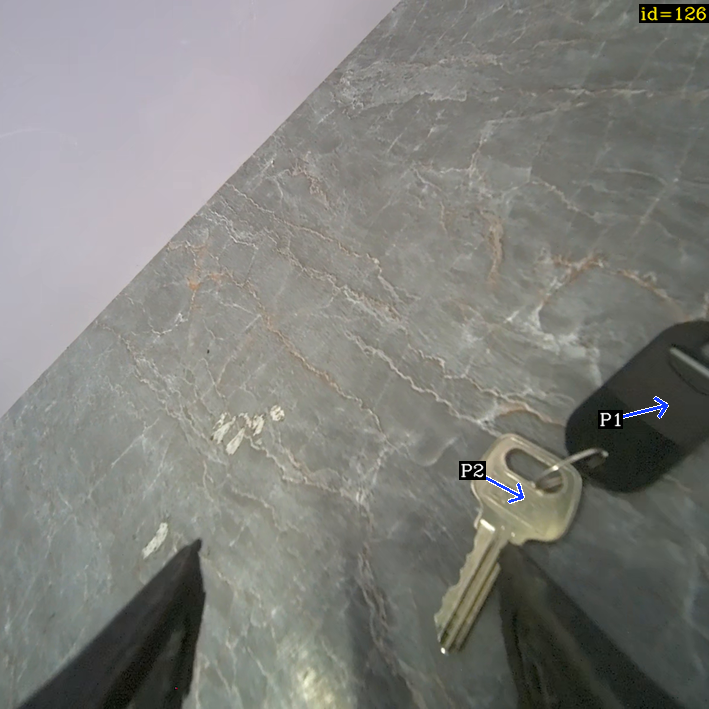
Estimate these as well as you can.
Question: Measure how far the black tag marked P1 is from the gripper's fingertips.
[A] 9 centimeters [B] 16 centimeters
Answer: A

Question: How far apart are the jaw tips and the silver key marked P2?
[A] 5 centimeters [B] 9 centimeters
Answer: A

